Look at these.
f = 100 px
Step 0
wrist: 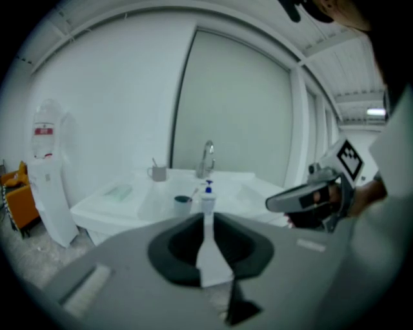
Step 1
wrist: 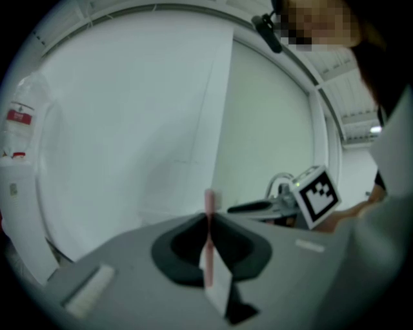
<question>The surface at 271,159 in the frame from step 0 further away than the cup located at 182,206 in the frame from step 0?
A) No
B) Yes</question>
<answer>B)</answer>
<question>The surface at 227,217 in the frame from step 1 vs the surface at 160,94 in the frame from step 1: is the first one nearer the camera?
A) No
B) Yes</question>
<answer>B)</answer>
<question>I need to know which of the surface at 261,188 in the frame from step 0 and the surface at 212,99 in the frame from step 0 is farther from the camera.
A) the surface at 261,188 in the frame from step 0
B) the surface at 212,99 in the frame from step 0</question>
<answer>B)</answer>
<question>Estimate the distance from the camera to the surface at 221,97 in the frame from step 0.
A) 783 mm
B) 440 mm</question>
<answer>A)</answer>
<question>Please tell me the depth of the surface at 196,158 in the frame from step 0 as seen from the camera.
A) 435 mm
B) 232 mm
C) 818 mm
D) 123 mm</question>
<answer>C)</answer>
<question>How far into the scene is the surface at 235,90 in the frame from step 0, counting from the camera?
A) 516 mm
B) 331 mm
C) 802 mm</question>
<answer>C)</answer>
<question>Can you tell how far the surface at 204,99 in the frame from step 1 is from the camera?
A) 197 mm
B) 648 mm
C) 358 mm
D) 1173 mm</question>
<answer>C)</answer>
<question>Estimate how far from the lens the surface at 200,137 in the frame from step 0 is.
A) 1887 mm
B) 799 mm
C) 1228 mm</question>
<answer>B)</answer>
